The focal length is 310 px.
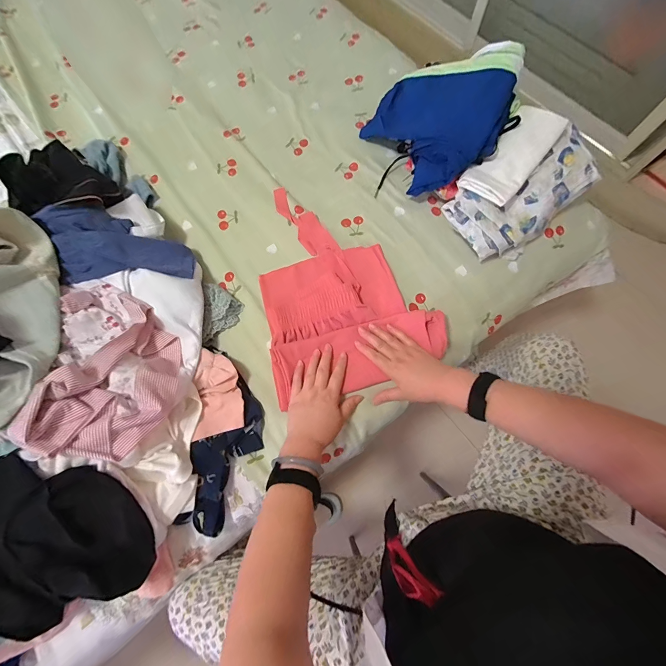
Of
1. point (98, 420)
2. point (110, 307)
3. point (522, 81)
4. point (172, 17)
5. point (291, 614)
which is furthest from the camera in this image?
point (522, 81)

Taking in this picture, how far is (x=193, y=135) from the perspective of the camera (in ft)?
2.304

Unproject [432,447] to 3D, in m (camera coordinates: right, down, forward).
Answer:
(0.316, 0.363, 0.994)

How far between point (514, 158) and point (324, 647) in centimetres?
82.3

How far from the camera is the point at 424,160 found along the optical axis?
0.582 metres

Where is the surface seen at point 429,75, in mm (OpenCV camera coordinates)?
(204, -542, 656)

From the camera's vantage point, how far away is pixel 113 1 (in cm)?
88.0

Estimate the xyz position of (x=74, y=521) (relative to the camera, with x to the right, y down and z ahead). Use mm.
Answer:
(-311, 227, 376)

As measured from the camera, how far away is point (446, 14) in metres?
1.283

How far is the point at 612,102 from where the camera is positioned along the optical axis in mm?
1029

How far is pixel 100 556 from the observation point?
0.389 m

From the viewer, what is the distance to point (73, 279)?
0.493 metres

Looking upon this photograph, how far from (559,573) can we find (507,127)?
713mm

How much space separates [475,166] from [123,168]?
0.725 m

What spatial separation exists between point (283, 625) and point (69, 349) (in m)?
0.438

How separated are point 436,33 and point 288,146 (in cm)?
121.2

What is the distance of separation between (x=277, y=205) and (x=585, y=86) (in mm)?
1219

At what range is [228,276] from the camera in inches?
23.20

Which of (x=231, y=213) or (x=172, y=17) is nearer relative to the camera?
(x=231, y=213)

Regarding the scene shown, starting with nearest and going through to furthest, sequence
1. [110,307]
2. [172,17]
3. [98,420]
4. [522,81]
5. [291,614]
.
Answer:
[291,614], [98,420], [110,307], [172,17], [522,81]

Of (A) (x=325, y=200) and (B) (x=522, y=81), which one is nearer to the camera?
(A) (x=325, y=200)

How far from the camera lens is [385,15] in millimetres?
1477

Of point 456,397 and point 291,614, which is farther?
point 456,397
